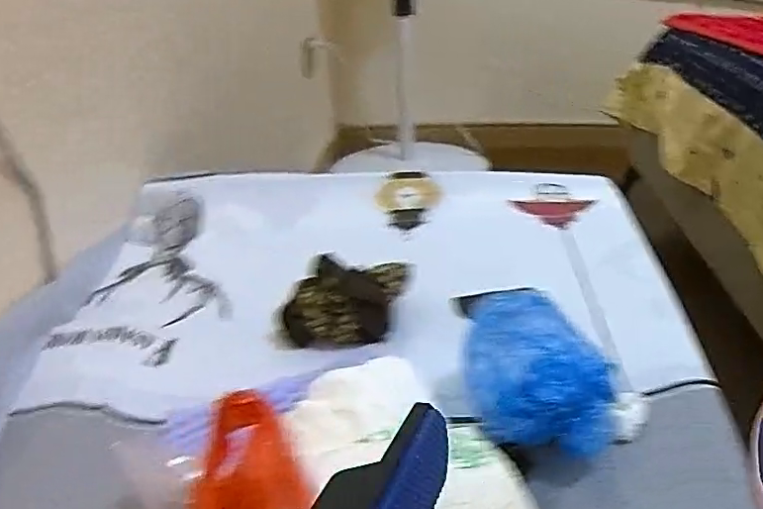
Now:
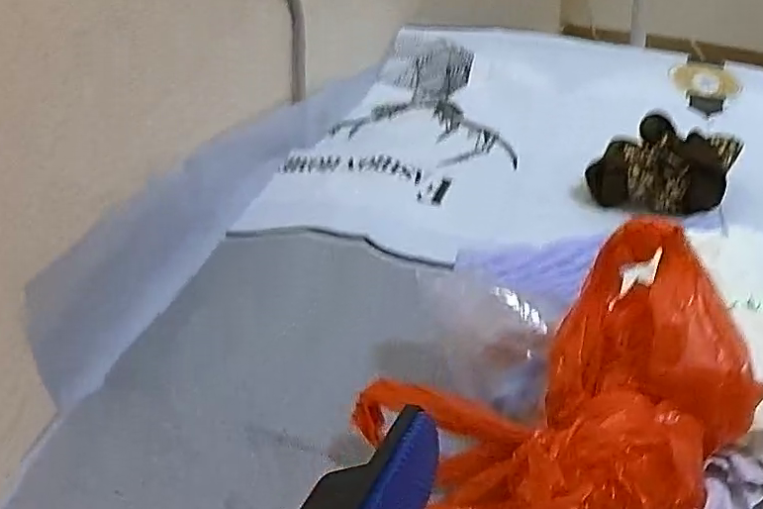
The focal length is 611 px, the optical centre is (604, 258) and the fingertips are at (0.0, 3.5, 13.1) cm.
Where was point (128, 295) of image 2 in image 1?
out of view
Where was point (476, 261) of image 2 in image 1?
[180, 420]
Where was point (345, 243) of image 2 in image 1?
[88, 413]
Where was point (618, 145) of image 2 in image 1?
[302, 287]
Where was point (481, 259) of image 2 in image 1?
[184, 417]
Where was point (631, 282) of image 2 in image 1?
[237, 443]
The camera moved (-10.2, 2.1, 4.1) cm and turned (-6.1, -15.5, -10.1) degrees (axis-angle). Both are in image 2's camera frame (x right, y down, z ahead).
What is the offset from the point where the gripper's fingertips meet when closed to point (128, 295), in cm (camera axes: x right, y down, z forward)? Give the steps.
In image 1: out of view, so can't triangulate
Depth ≈ 23.3 cm
Right of the camera ≈ -23.5 cm
Down from the camera ≈ 1.9 cm
From the fingertips = (right, down, depth) − fingertips = (-23.5, 1.9, 23.3) − (0.0, 3.5, 13.1) = (-23.5, -1.6, 10.2) cm
Between the fingers? no
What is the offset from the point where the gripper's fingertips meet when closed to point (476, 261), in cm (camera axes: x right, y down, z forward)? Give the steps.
In image 1: (180, 420)
Lens distortion: too large to triangulate
Depth ≈ 28.3 cm
Right of the camera = (x − centre x) × depth / focal length = (476 − 604) × 28.3 / 611 = -5.9 cm
Down from the camera = (y − centre y) × depth / focal length = (261 − 258) × 28.3 / 611 = 0.1 cm
From the fingertips = (right, down, depth) − fingertips = (-5.9, 0.1, 28.3) − (0.0, 3.5, 13.1) = (-5.9, -3.4, 15.2) cm
Between the fingers? no
